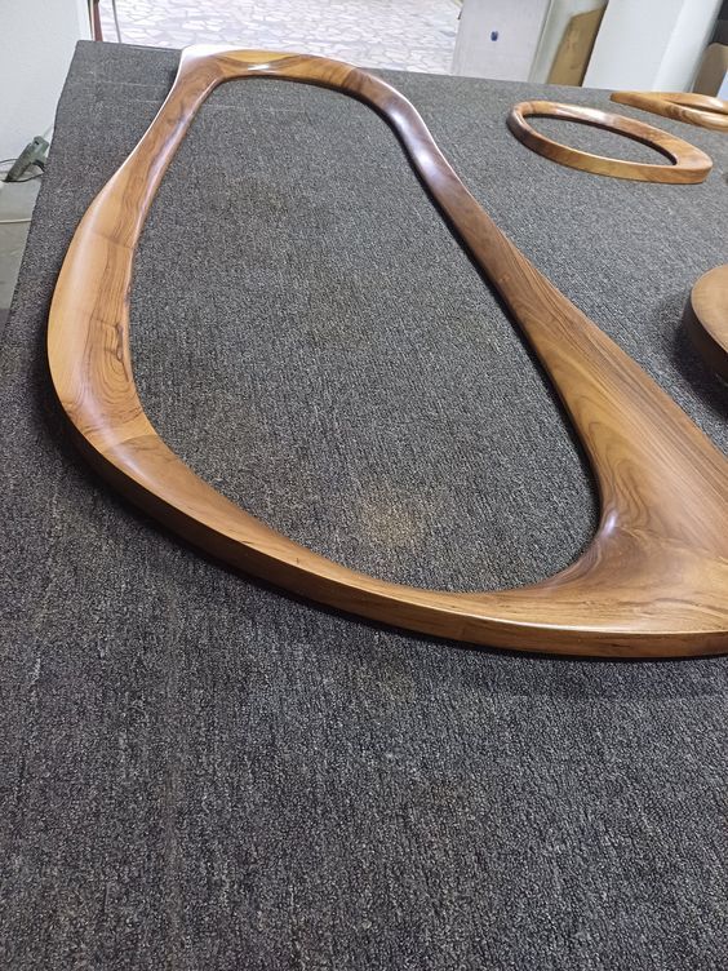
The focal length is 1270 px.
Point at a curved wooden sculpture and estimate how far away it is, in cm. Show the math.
Position in the image: (600, 163)
Endpoints: (507, 119), (709, 171)
Apparent size = √((709 - 507)² + (171 - 119)²) = 209 px
True size ≈ 41.0 cm
Depth = focal length × true size / apparent size = 1270 × 41.0 / 209 = 249.1 cm
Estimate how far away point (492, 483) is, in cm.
167.8
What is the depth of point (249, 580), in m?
1.54
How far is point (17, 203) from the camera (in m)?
3.17
